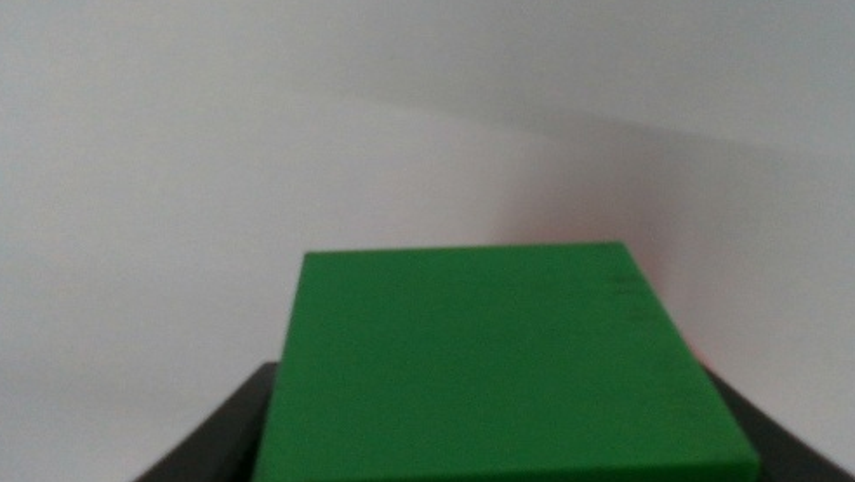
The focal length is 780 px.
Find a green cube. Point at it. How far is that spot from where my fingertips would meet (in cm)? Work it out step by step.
Where the fingertips would meet: pixel (485, 449), depth ≈ 11.9 cm
Green cube: pixel (501, 415), depth ≈ 8.8 cm
Ahead = object depth - fingertip depth = 8.8 - 11.9 = -3.1 cm
Right of the fingertips ≈ 0.0 cm
Down from the fingertips ≈ -1.2 cm
Straight-line distance = √(ahead² + right² + down²) = √((-3.1)² + 0.0² + (-1.2)²) = 3.3 cm
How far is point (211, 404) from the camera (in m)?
0.200
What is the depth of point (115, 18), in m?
0.184
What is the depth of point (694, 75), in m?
0.188
